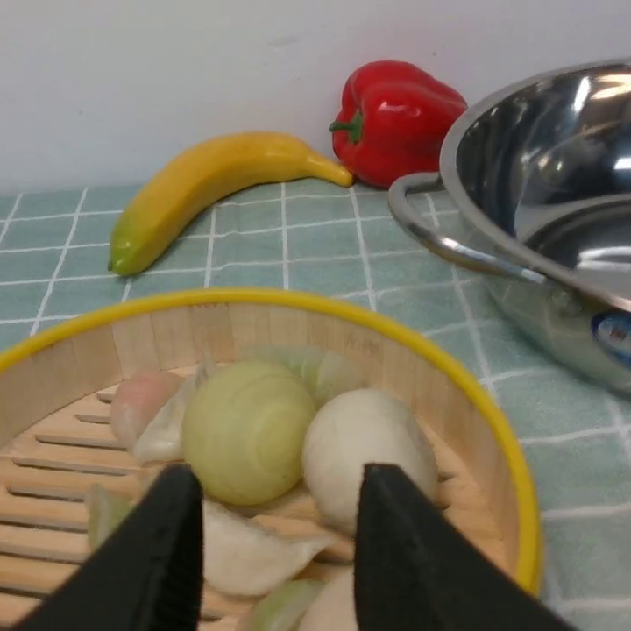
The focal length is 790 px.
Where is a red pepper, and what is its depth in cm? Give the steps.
Position in the image: (399, 112)
Edges: (366, 182), (418, 67)
Apparent size = √((418 − 366)² + (182 − 67)²) = 126 px
Actual size ≈ 7.8 cm
Distance from the camera = focal length × actual size ÷ apparent size = 790 × 7.8 ÷ 126 = 48.9 cm
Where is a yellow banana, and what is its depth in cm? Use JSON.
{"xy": [239, 160], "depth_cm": 51.9}
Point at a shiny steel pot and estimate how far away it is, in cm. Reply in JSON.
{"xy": [629, 173], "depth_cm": 46.9}
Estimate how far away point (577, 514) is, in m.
0.31
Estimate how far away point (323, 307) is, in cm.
32.8
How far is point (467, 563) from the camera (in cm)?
8.7
